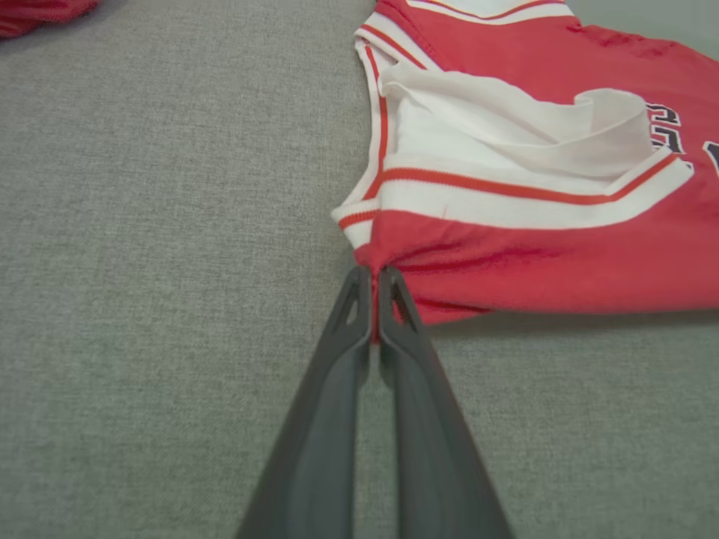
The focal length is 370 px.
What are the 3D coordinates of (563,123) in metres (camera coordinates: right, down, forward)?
(0.087, -0.063, 0.152)

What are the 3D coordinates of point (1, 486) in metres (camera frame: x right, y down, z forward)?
(-0.104, 0.063, 0.102)

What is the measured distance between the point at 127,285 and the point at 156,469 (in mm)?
61

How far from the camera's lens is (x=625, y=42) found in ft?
0.894

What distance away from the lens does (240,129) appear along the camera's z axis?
166 mm

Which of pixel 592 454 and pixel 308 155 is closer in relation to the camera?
pixel 592 454

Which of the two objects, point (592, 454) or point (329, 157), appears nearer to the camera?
point (592, 454)

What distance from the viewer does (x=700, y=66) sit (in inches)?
10.97

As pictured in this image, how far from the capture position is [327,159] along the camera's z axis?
6.49 inches

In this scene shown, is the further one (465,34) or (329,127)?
(465,34)

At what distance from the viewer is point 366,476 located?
0.117 meters

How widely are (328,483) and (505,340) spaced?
0.346ft

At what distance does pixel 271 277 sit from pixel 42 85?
147 millimetres

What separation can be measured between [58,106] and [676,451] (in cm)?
29.6

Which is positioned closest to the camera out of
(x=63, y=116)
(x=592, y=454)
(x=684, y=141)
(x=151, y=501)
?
(x=151, y=501)

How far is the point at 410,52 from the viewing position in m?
0.201

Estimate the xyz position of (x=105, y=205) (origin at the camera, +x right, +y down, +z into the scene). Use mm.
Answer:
(-98, -25, 139)

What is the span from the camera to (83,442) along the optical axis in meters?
0.110

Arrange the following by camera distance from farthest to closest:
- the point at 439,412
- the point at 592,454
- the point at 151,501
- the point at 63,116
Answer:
the point at 63,116 > the point at 592,454 > the point at 151,501 > the point at 439,412

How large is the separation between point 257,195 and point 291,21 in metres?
0.138

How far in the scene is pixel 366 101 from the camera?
0.187 meters

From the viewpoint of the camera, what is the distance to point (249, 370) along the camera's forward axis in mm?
124

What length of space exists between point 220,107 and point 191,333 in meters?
0.108
